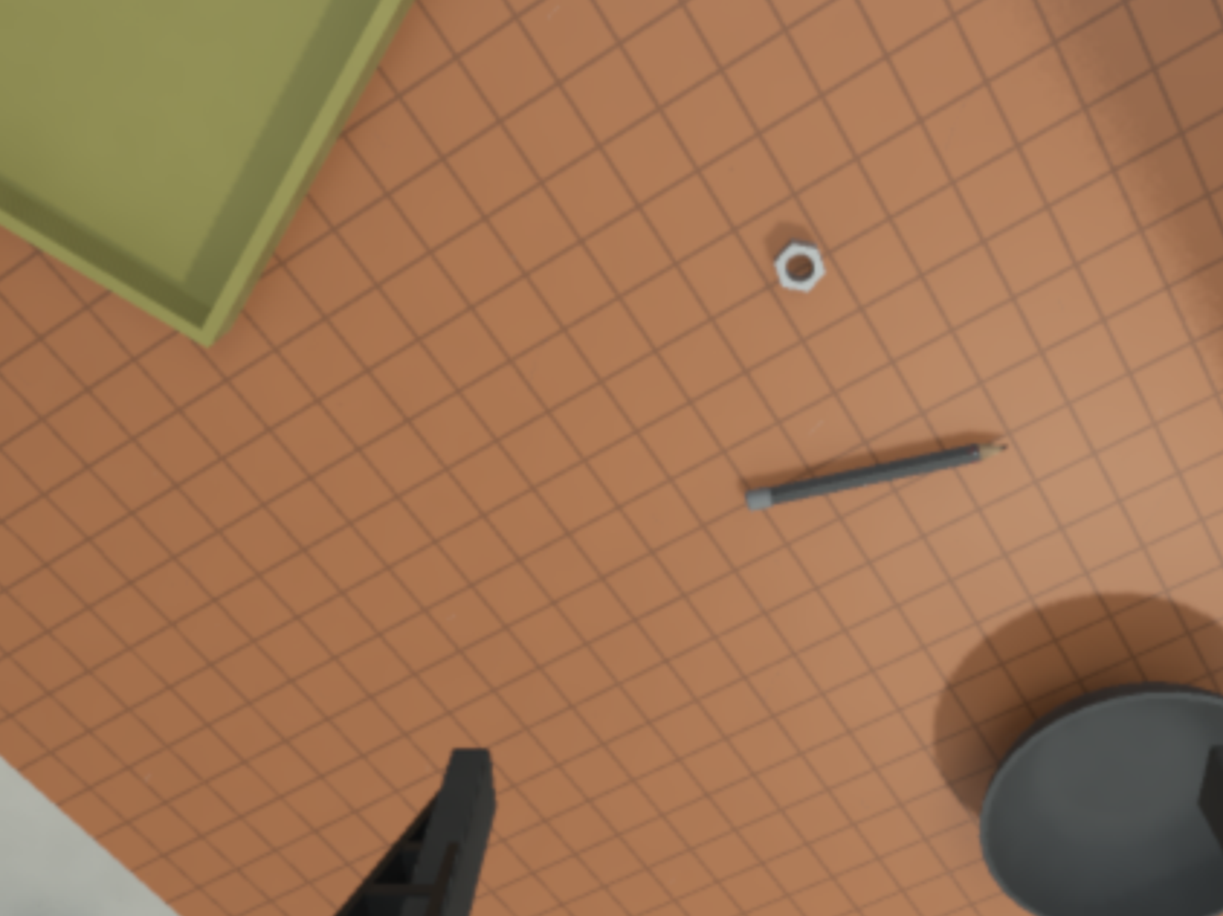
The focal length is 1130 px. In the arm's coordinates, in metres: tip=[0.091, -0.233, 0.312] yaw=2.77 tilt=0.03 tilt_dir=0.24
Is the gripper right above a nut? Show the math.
Nut: pixel (798, 279)
Where the gripper would land: (792, 254)
Error right in the image ≈ 0.002 m
Error up in the image ≈ -0.009 m
Image right, in the arm's axes = (cos(yaw), sin(yaw)) = (cos(2.77), sin(2.77)) = (-0.932, 0.363)
Image up, in the arm's axes = (-sin(yaw), cos(yaw)) = (-0.363, -0.932)
Move = error right × image right + error up × image up = 0.002 × (-0.932, 0.363) + (-0.009) × (-0.363, -0.932) = (0.001, 0.009) m
New position = tip + move = (0.091, -0.233) + (0.001, 0.009) = (0.092, -0.224) m
Length of the move = √(0.001² + 0.009²) = 0.009 m
Lined up (within 0.02 m)? 0.009 < 0.02, so yes
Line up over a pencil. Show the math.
Pencil: pixel (870, 473)
Where the gripper would land: (792, 254)
Error right in the image ≈ 0.033 m
Error up in the image ≈ -0.087 m
Image right, in the arm's axes = (cos(yaw), sin(yaw)) = (cos(2.77), sin(2.77)) = (-0.932, 0.363)
Image up, in the arm's axes = (-sin(yaw), cos(yaw)) = (-0.363, -0.932)
Move = error right × image right + error up × image up = 0.033 × (-0.932, 0.363) + (-0.087) × (-0.363, -0.932) = (0.001, 0.093) m
New position = tip + move = (0.091, -0.233) + (0.001, 0.093) = (0.092, -0.140) m
Length of the move = √(0.001² + 0.093²) = 0.093 m
Already lined up (within 0.02 m)? 0.093 ≥ 0.02, so no
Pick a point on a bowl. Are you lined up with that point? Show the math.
Bowl: pixel (1125, 807)
Where the gripper would land: (792, 254)
Error right in the image ≈ 0.160 m
Error up in the image ≈ -0.262 m
Image right, in the arm's axes = (cos(yaw), sin(yaw)) = (cos(2.77), sin(2.77)) = (-0.932, 0.363)
Image up, in the arm's axes = (-sin(yaw), cos(yaw)) = (-0.363, -0.932)
Move = error right × image right + error up × image up = 0.160 × (-0.932, 0.363) + (-0.262) × (-0.363, -0.932) = (-0.054, 0.302) m
New position = tip + move = (0.091, -0.233) + (-0.054, 0.302) = (0.037, 0.069) m
Length of the move = √((-0.054)² + 0.302²) = 0.307 m
Lined up (within 0.02 m)? 0.307 ≥ 0.02, so no
